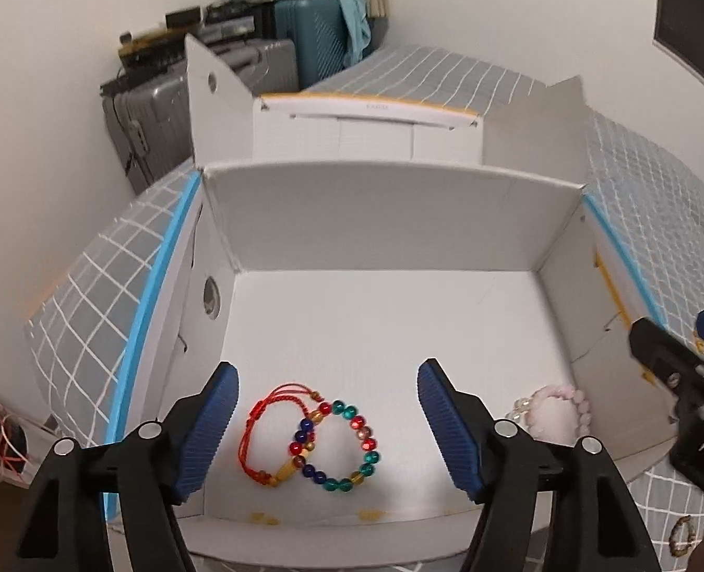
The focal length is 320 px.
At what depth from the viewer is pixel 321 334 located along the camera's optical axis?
0.263 m

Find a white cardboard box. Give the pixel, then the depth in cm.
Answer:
(382, 218), 25.5 cm

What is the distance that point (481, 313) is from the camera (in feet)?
0.933

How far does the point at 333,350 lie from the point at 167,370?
0.134 m

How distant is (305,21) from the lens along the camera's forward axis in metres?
0.618

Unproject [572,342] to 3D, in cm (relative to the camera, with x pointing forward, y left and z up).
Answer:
(25.5, -21.5, -5.4)

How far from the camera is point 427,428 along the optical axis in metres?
0.220

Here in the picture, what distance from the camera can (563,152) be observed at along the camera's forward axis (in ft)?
0.829

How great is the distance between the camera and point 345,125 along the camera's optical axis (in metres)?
0.405

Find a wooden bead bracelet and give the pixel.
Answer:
(682, 536)

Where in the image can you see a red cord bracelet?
(272, 435)

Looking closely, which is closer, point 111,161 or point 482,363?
point 482,363

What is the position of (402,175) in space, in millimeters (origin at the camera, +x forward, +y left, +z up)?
(223, -38, 81)

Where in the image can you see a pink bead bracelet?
(557, 408)

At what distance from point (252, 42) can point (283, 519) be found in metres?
0.893

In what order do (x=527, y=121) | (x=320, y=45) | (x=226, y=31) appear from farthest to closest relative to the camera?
(x=320, y=45) > (x=226, y=31) > (x=527, y=121)

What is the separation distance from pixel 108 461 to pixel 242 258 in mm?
240

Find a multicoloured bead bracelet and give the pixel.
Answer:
[337,445]

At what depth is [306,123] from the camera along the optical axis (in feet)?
1.307

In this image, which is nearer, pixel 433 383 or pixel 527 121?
pixel 433 383

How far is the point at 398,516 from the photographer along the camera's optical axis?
0.591 feet

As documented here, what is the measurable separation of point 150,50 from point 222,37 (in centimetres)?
17.8
